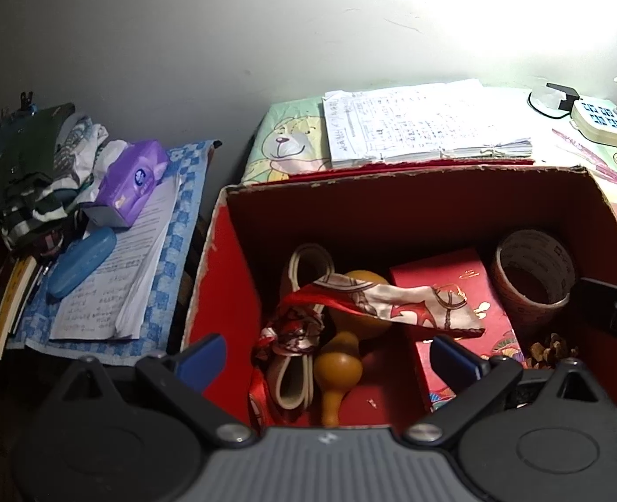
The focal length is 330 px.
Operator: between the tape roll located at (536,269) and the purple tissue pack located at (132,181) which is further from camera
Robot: the purple tissue pack
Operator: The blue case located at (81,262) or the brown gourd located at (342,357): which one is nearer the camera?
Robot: the brown gourd
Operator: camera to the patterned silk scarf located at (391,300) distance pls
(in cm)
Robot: 21.1 cm
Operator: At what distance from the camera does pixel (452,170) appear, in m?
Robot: 0.204 m
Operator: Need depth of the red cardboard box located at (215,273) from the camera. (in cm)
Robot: 20.9 cm
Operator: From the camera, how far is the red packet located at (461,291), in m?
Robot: 0.236 m
